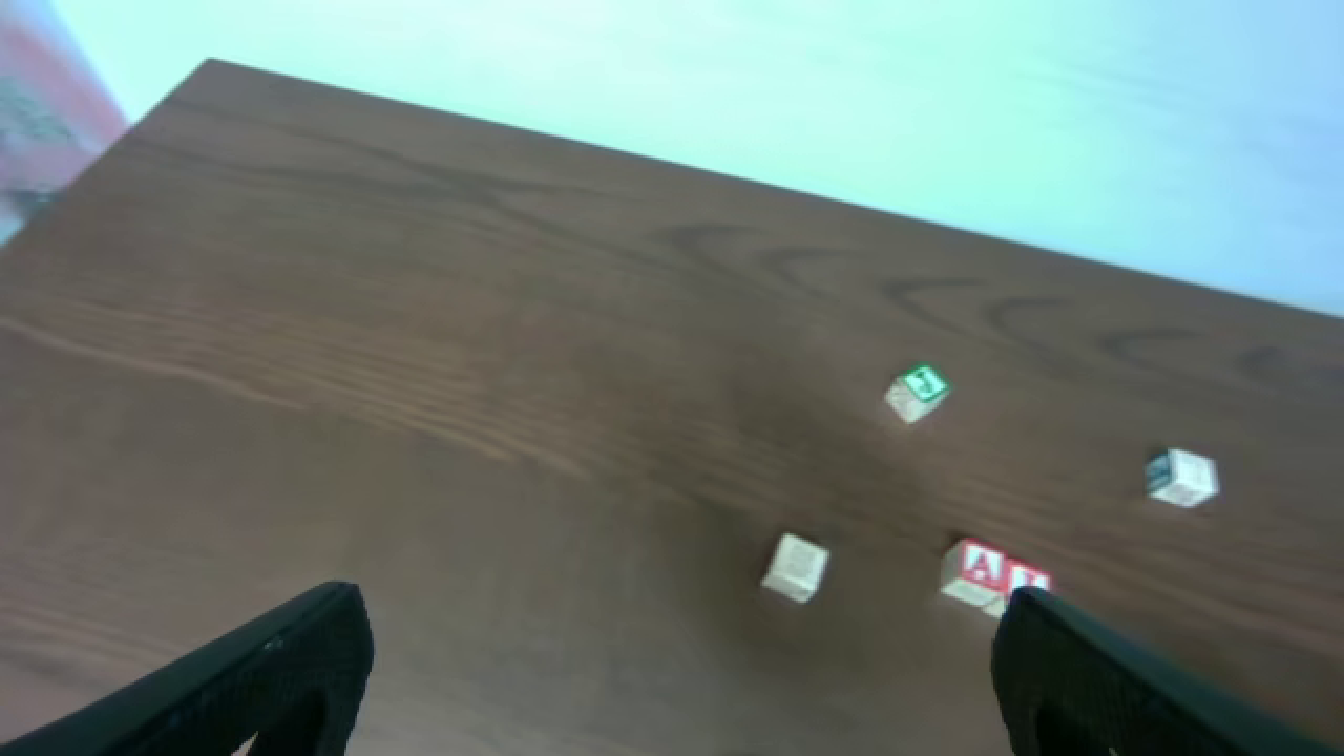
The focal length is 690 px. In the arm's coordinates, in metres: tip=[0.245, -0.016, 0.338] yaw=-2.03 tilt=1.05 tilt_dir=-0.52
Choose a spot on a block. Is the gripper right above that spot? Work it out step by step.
Block: at (794, 570)
Where the gripper would land: below the image
Gap right in the image ≈ 0.115 m
Gap up in the image ≈ 0.117 m
Image right, in the arm's axes = (cos(yaw), sin(yaw)) = (cos(-2.03), sin(-2.03)) = (-0.443, -0.896)
Image up, in the arm's axes = (-sin(yaw), cos(yaw)) = (0.896, -0.443)
Move = gap right × image right + gap up × image up = 0.115 × (-0.443, -0.896) + 0.117 × (0.896, -0.443) = (0.054, -0.155) m
Goal = tip + move = (0.245, -0.016) + (0.054, -0.155) = (0.299, -0.171) m
Length of the move = √(0.054² + (-0.155)²) = 0.164 m
Lined up (within 0.02 m)? 0.164 ≥ 0.02, so no
